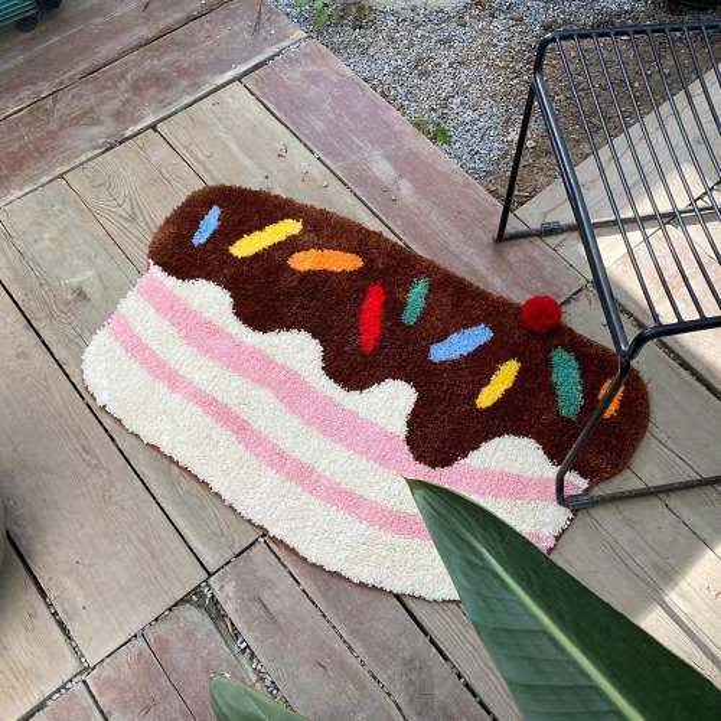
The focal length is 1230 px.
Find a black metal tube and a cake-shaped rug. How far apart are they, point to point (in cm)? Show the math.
Black metal tube: at (625, 191), depth ~ 166.9 cm
Cake-shaped rug: at (352, 385), depth ~ 177.4 cm
Offset in the image plane ~ 45.5 cm
Depth offset = 177.4 - 166.9 = 10.5 cm
Straight-line distance = sqrt(offset in the image plane**2 + depth offset**2) = sqrt(45.5**2 + 10.5**2) = 46.7 cm
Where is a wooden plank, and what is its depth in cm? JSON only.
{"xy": [404, 173], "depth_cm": 194.9}
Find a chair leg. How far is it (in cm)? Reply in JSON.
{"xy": [516, 163], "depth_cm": 174.0}
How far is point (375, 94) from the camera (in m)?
2.02
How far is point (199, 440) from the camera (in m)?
1.74
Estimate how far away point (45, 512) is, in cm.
170.6
